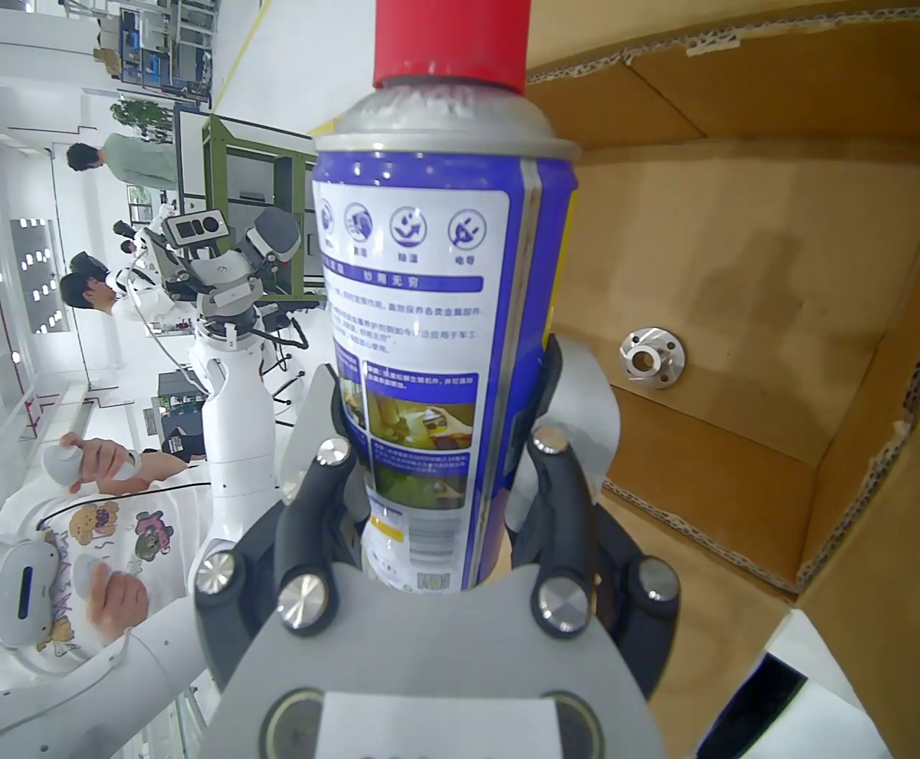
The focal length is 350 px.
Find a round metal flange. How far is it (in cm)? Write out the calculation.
Location: (653, 358)
Edge pixels: (644, 328), (663, 389)
Apparent size = √((663 - 644)² + (389 - 328)²) = 64 px
Real size ≈ 5.8 cm
Distance = focal length × real size / apparent size = 350 × 5.8 / 64 = 31.7 cm
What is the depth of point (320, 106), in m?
2.210
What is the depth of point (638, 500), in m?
0.205
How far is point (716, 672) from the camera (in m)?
0.158
